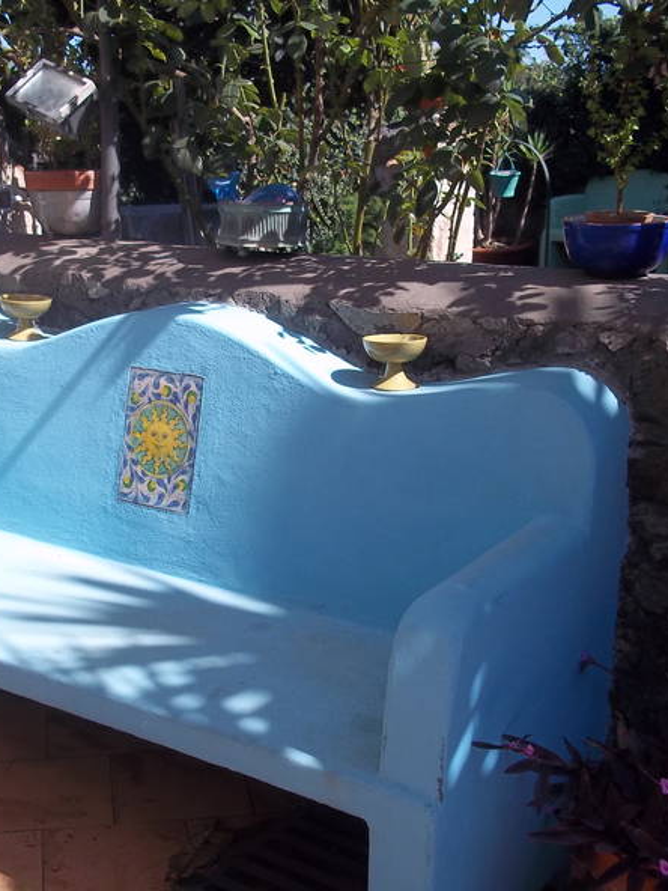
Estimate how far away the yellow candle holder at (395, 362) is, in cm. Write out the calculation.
Endpoints: (362, 342), (427, 342)
Physical size ≈ 13.3 cm
Size in the image = 427 - 362 = 65 px
Focal length ≈ 1230 px
Depth = focal length × physical size / size in the image = 1230 × 13.3 / 65 = 251.7 cm
